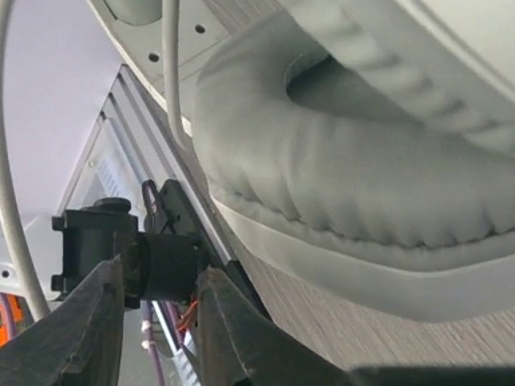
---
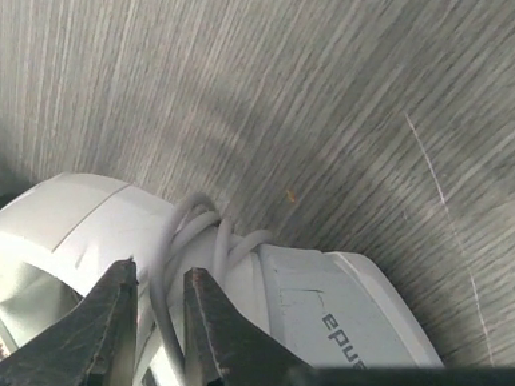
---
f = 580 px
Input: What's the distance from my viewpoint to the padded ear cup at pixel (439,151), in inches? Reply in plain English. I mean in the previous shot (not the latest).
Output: The padded ear cup at pixel (439,151) lies at roughly 4.4 in from the camera.
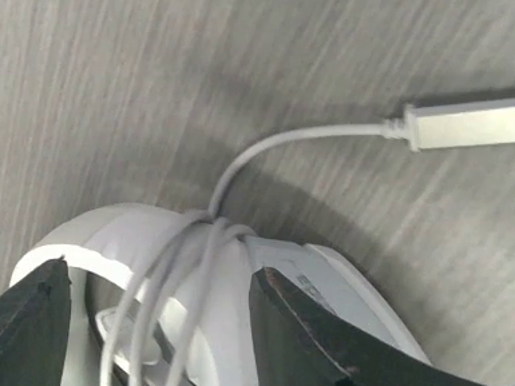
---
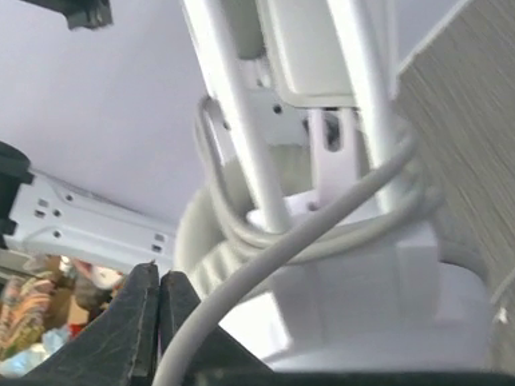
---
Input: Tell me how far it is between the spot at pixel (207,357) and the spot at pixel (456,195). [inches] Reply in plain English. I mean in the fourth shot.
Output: The straight-line distance between the spot at pixel (207,357) and the spot at pixel (456,195) is 19.5 in.
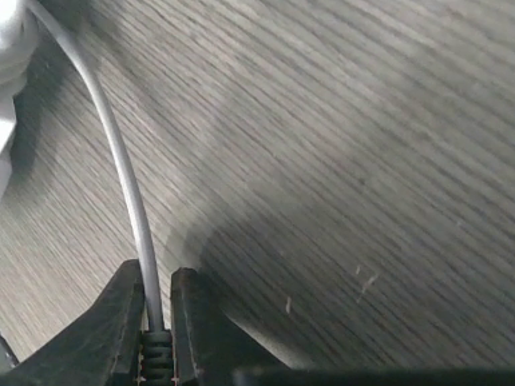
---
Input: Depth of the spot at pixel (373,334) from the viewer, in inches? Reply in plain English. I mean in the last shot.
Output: The spot at pixel (373,334) lies at roughly 4.5 in from the camera.
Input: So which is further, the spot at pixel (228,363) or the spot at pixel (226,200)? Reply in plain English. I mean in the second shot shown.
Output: For the spot at pixel (228,363) versus the spot at pixel (226,200), the deeper object is the spot at pixel (226,200).
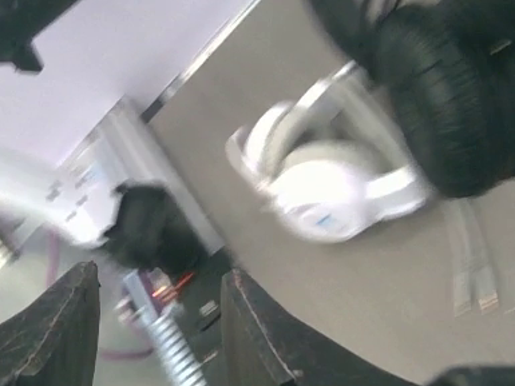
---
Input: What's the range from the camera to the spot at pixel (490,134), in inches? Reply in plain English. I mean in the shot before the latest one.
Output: The spot at pixel (490,134) sits 3.5 in from the camera.
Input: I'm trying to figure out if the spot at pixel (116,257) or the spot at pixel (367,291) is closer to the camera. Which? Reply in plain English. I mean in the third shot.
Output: Weighing the spot at pixel (116,257) against the spot at pixel (367,291) for camera distance, the nearer is the spot at pixel (116,257).
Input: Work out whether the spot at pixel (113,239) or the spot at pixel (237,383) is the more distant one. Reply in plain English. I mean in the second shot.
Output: Between the spot at pixel (113,239) and the spot at pixel (237,383), the more distant from the lens is the spot at pixel (113,239).
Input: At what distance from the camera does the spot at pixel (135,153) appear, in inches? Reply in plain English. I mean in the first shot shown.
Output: The spot at pixel (135,153) appears at a camera distance of 26.4 in.
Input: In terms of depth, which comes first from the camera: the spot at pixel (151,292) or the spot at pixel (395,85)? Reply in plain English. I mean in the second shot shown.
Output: Measured from the camera, the closer of the spot at pixel (151,292) and the spot at pixel (395,85) is the spot at pixel (151,292).
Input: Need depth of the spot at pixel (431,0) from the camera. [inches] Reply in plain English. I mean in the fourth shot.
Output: The range from the camera to the spot at pixel (431,0) is 28.6 in.
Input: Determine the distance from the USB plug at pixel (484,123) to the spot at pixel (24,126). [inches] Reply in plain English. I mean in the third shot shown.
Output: The actual distance between the USB plug at pixel (484,123) and the spot at pixel (24,126) is close to 8.2 in.
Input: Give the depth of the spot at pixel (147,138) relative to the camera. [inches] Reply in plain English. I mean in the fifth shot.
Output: As far as I can tell, the spot at pixel (147,138) is 5.7 in from the camera.
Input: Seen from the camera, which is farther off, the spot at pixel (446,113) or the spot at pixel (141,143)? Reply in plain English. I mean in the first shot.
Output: Depth comparison of the spot at pixel (446,113) and the spot at pixel (141,143): the farther is the spot at pixel (141,143).
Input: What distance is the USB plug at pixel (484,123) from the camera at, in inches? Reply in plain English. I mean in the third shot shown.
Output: The distance between the camera and the USB plug at pixel (484,123) comes out to 7.9 in.
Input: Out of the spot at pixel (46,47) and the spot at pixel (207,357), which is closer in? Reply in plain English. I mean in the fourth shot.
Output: Of the spot at pixel (46,47) and the spot at pixel (207,357), nearest the camera position is the spot at pixel (207,357).
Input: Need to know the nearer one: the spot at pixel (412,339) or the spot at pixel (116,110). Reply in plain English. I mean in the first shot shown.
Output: Out of the spot at pixel (412,339) and the spot at pixel (116,110), closest to the camera is the spot at pixel (412,339).
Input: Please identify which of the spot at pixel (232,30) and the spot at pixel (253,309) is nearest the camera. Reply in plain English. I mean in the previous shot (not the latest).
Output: Comparing the spot at pixel (232,30) with the spot at pixel (253,309), the nearer to the camera is the spot at pixel (232,30).
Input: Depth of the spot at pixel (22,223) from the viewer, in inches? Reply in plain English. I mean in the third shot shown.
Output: In camera coordinates, the spot at pixel (22,223) has a depth of 12.1 in.
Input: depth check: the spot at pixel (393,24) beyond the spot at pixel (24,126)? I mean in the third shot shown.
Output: No.
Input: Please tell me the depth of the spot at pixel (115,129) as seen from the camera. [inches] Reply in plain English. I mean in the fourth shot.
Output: The distance between the camera and the spot at pixel (115,129) comes out to 31.2 in.
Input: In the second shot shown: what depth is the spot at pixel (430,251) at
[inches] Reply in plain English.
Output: The z-distance from the camera to the spot at pixel (430,251) is 7.2 in.
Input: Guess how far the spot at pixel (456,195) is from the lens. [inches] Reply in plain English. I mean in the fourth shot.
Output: The camera sees the spot at pixel (456,195) at a depth of 21.5 in.
